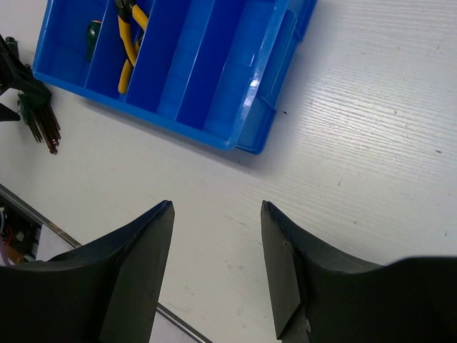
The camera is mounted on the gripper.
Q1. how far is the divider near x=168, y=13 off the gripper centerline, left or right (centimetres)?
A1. left 7 centimetres

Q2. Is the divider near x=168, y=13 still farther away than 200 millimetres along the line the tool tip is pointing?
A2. yes

